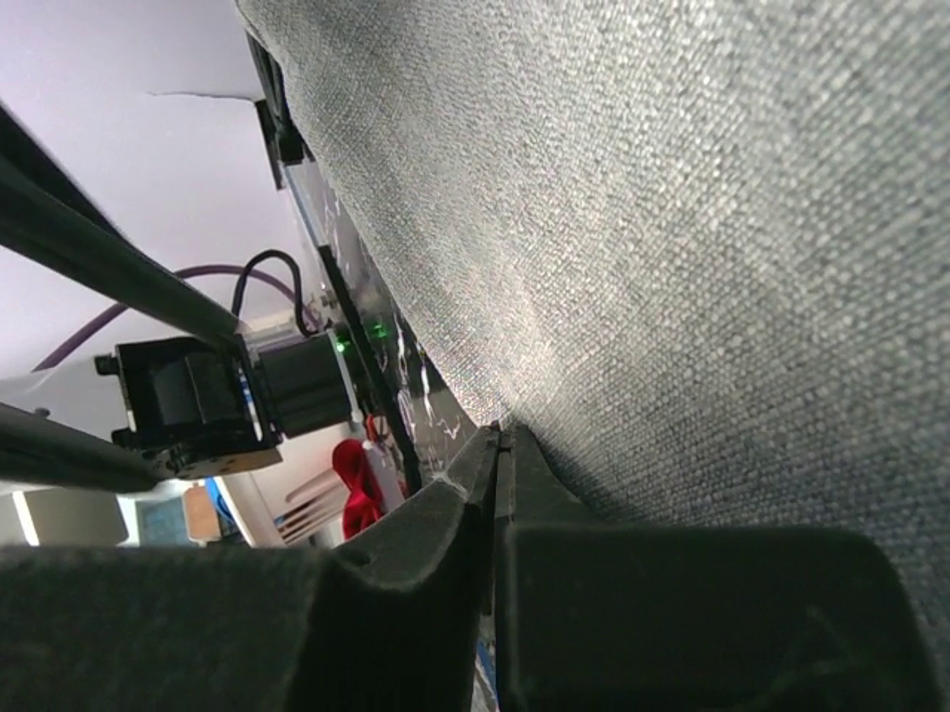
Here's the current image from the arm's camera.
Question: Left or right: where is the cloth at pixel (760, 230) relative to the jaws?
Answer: Going by the photo, right.

